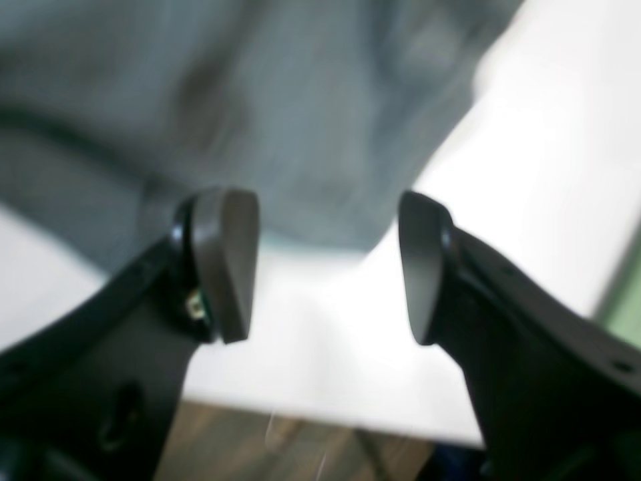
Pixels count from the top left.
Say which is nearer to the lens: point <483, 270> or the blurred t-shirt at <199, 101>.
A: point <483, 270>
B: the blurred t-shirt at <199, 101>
A
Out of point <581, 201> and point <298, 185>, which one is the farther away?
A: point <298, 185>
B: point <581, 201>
B
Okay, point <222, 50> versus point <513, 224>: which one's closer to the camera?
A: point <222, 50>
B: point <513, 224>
A
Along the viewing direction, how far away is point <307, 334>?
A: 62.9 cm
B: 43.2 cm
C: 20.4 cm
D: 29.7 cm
C
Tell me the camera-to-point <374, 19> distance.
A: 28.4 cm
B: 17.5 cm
B
